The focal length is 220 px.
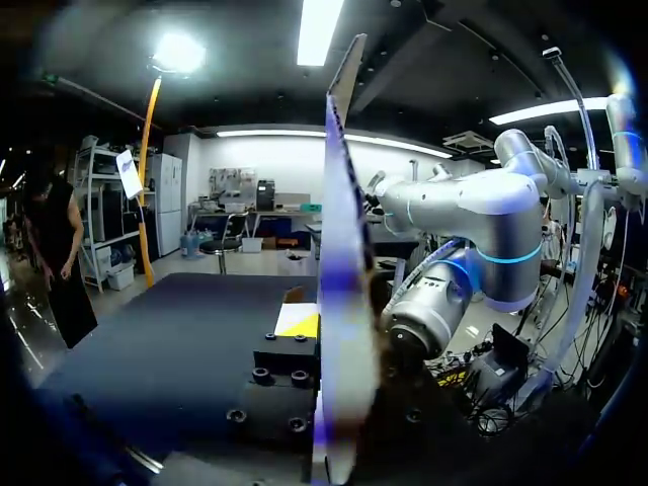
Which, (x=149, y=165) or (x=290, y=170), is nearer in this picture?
(x=149, y=165)

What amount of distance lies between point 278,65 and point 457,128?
4.184 m

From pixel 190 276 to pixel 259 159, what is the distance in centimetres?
451.2

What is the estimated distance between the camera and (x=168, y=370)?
0.220 meters

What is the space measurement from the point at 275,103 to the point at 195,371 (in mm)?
5035

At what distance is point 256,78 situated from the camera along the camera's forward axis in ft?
9.490

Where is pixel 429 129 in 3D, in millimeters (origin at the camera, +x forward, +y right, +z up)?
(4661, 2756, 2890)

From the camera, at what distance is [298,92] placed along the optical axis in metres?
3.579

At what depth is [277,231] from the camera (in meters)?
4.471

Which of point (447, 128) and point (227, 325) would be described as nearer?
point (227, 325)

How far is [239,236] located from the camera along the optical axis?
159.6 cm

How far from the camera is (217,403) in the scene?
190 mm

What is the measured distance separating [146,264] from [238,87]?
12.817 feet

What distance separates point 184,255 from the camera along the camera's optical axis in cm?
331.4

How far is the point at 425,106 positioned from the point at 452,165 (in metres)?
2.493

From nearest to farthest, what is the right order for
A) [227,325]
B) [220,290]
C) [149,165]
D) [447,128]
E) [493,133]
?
[227,325] → [220,290] → [149,165] → [493,133] → [447,128]

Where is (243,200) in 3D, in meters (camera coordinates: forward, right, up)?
(4.565, -1.868, 0.842)

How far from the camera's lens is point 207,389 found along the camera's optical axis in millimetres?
210

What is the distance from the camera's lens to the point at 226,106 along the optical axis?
12.450 feet

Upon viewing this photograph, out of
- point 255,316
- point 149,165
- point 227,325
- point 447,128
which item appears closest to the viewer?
point 227,325

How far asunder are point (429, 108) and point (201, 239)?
5.323 meters

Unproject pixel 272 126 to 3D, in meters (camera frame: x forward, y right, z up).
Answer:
(4.193, -1.175, 2.489)

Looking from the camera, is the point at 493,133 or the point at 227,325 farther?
the point at 493,133
